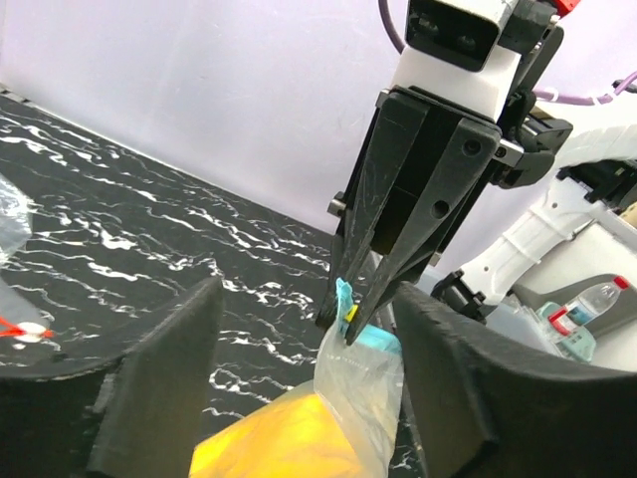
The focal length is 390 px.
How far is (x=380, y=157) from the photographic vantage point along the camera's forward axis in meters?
0.201

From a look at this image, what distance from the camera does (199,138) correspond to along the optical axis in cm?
71.5

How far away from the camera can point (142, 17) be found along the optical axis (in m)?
0.609

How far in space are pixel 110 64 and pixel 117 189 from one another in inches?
9.54

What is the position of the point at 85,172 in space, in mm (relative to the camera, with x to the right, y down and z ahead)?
(-321, -97, 548)

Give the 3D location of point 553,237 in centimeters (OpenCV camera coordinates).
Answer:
(32.1, -0.5, 51.2)

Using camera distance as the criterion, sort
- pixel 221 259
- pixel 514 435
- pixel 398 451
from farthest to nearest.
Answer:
pixel 221 259 → pixel 398 451 → pixel 514 435

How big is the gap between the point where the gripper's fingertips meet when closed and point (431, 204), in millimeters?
85

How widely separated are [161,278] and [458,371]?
445 mm

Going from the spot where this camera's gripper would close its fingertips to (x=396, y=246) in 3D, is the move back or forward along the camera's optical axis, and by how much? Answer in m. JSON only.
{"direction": "forward", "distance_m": 0.046}

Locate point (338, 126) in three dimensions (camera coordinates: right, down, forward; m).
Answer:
(0.050, -0.210, 0.715)

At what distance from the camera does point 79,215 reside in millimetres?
483

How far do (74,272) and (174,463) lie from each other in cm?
38.6

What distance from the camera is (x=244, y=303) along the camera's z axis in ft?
1.700

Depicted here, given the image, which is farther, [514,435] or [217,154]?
[217,154]

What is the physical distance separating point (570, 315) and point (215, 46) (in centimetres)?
100.6

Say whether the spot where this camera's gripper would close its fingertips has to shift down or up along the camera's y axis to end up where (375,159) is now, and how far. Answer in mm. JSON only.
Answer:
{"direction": "up", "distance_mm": 61}

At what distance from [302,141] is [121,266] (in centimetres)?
40.2

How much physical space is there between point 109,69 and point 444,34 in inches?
25.39

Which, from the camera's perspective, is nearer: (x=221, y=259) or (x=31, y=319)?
(x=31, y=319)

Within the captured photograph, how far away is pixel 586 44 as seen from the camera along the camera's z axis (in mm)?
630

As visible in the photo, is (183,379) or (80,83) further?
(80,83)

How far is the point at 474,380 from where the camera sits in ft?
0.256

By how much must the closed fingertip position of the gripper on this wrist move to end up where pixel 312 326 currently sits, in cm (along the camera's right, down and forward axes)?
(0.3, 10.1, 40.5)

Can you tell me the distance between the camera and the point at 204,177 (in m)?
0.757

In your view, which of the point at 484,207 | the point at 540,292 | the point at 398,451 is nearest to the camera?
the point at 398,451

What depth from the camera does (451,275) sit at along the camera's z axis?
588 millimetres
